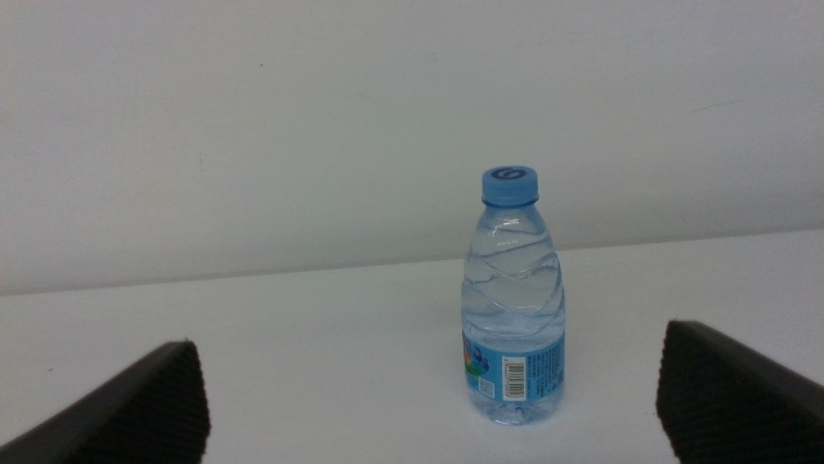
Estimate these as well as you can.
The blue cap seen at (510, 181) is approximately 2.9 cm in width.
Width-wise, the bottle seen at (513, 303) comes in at 5.9 cm.
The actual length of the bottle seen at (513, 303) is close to 16.2 cm.
